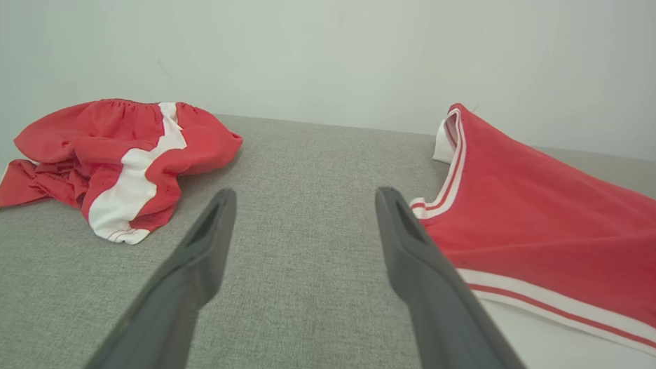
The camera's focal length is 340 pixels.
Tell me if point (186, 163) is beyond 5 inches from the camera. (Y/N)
Y
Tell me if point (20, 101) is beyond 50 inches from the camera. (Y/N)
N
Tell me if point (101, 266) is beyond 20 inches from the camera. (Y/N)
N
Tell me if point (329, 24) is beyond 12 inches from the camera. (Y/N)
Y
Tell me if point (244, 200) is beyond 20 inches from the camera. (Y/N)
N
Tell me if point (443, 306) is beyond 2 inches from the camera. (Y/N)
Y
